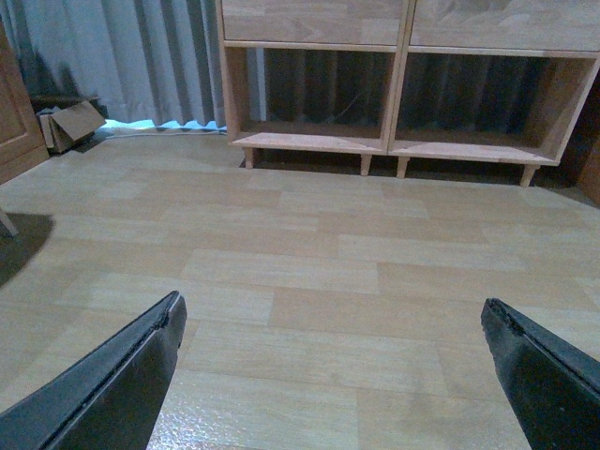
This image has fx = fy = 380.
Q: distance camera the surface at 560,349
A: 7.8 centimetres
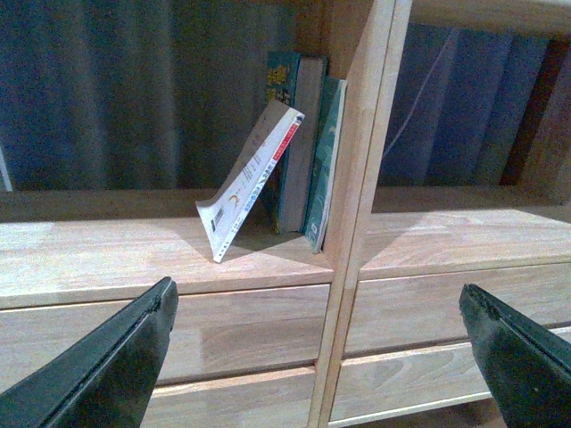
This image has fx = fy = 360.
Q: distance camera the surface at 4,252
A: 44.3 centimetres
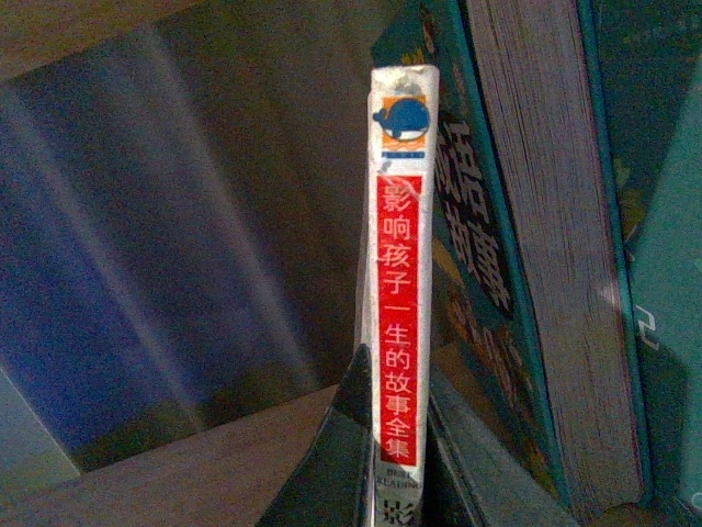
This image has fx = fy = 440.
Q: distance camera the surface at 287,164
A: 44.3 centimetres
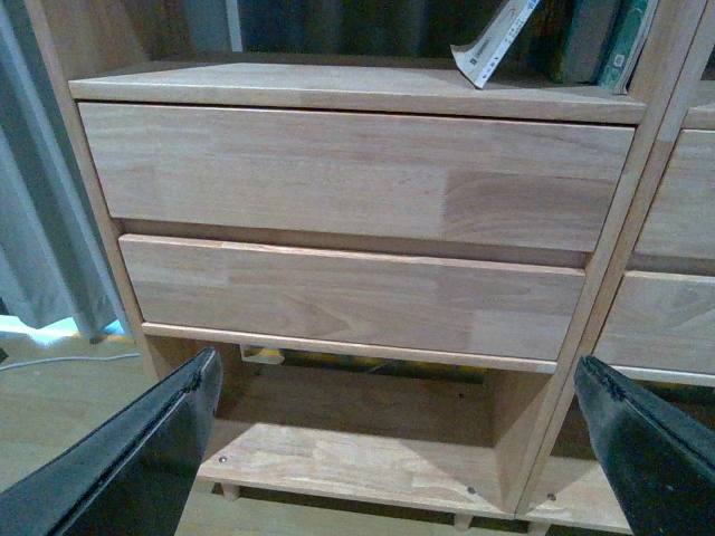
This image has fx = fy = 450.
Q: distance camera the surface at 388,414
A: 93.4 centimetres
